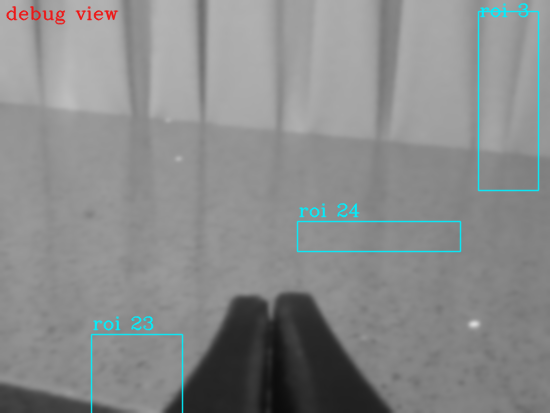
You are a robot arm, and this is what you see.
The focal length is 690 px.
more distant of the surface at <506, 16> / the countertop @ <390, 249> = surface at <506, 16>
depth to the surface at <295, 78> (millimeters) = 929
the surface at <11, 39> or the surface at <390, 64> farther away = surface at <11, 39>
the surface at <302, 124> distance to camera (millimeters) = 935
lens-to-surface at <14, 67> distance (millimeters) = 1042
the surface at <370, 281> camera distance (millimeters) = 498
